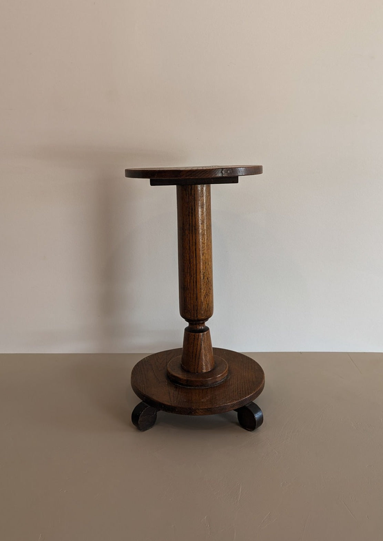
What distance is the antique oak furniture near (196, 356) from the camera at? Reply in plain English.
About 1.54m.
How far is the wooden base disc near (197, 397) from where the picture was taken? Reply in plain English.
About 1.47m from the camera.
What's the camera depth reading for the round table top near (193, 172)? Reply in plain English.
Approximately 1.38m.
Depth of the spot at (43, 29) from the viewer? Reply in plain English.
Around 1.69m.
